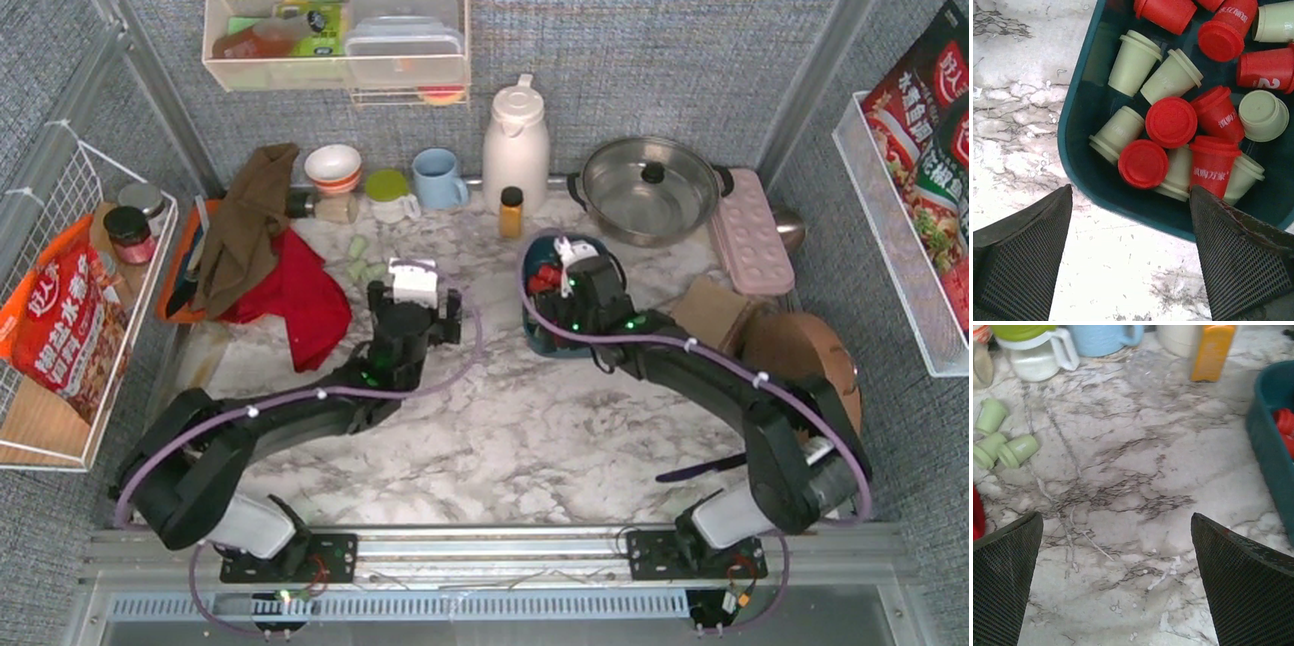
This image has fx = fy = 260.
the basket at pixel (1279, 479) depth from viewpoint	27.8 cm.
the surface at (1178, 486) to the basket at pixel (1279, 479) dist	10.5 cm.
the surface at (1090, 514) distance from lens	29.8 cm.
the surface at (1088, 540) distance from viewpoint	28.5 cm.
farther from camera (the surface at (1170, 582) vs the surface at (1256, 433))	The surface at (1256, 433).
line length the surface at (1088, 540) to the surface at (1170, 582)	9.6 cm.
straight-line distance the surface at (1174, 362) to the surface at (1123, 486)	22.8 cm.
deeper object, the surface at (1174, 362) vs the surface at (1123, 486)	The surface at (1174, 362).
